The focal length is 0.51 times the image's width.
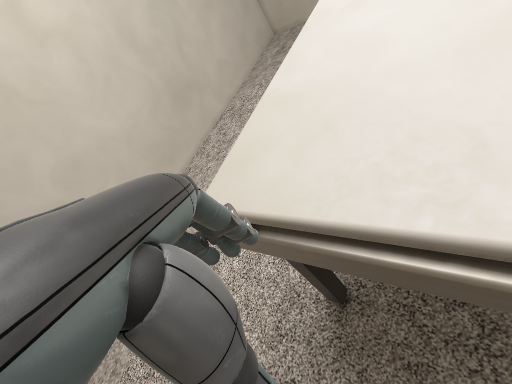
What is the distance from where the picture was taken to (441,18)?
0.606 m

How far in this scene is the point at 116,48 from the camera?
207.7 centimetres

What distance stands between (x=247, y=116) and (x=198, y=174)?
0.731 metres

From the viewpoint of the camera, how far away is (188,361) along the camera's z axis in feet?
0.278

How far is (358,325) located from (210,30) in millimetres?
2906

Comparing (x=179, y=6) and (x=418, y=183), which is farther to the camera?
(x=179, y=6)

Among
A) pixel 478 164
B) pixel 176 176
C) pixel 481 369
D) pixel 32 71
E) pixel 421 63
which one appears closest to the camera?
pixel 176 176

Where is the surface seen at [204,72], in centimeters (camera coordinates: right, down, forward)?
(-52.2, -121.2, 271.8)

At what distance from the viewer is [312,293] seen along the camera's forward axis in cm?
120.0

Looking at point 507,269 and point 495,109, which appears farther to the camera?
point 495,109

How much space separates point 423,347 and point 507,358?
21.0cm

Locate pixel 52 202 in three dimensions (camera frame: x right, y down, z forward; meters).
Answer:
(-1.371, 0.071, 1.806)

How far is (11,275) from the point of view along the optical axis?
54 mm

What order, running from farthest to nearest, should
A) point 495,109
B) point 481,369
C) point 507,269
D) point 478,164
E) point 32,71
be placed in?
point 32,71 → point 481,369 → point 495,109 → point 478,164 → point 507,269

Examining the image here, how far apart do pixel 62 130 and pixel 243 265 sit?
154.1 centimetres

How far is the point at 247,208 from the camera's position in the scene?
22.44 inches

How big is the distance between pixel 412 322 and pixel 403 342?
7.6 centimetres

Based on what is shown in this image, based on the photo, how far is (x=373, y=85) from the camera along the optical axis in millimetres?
592

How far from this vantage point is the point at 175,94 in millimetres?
2478

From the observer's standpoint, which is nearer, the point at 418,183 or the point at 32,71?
the point at 418,183

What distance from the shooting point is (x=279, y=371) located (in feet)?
3.547

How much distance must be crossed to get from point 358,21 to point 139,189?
3.093 ft

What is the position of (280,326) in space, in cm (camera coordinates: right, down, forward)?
(10.9, 59.6, 118.8)
